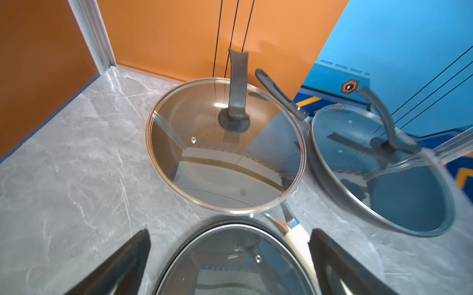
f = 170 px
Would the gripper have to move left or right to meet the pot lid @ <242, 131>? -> Right, no doubt.
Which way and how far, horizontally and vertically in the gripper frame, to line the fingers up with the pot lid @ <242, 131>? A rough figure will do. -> It's 2 centimetres to the right and 3 centimetres down.
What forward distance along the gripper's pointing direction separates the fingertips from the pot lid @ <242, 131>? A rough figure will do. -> Close to 22 centimetres.
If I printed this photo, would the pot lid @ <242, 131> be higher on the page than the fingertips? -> Yes.
